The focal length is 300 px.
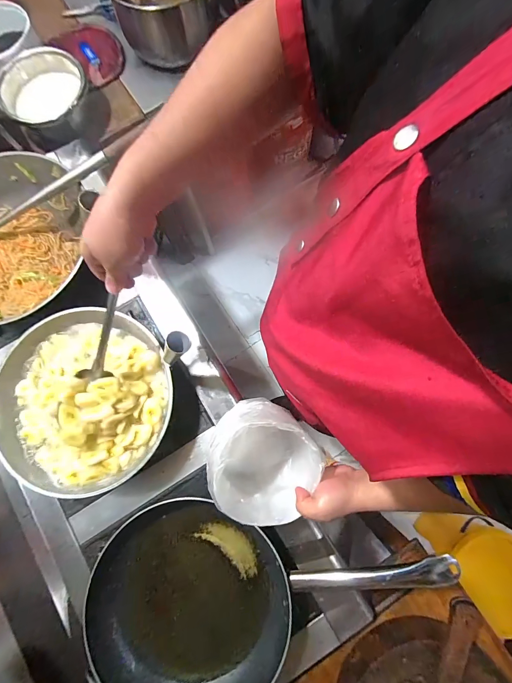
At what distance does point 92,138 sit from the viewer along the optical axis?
758mm

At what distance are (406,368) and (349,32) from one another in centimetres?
27.0

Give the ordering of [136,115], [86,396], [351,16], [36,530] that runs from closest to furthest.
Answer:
1. [351,16]
2. [86,396]
3. [36,530]
4. [136,115]

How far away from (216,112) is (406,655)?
763 mm

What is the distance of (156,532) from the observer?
1.728 feet

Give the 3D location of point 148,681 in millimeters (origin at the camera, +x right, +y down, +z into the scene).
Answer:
(-158, 503, 440)

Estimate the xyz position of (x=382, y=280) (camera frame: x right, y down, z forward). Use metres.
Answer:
(0.079, -0.038, 0.190)

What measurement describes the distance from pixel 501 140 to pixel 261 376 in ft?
4.139

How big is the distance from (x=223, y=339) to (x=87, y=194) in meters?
0.992

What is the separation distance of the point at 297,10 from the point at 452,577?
2.123ft

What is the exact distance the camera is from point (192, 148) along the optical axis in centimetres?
31.3

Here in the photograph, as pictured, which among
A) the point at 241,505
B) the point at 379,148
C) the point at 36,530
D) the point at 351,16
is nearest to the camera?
the point at 379,148

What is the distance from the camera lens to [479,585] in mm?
961

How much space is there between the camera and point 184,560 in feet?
1.725

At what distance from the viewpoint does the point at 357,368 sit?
0.245 meters

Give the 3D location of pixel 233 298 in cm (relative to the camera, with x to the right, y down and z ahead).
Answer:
(-10.3, -19.6, 144.3)

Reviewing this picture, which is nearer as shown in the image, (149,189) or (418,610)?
(149,189)

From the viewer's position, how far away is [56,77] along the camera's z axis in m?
0.723

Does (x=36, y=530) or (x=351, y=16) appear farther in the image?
(x=36, y=530)

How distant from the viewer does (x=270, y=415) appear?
1.315 feet

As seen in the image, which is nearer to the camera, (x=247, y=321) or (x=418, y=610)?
(x=418, y=610)

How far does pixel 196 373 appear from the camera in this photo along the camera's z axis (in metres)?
0.577

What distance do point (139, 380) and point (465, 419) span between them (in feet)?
1.530
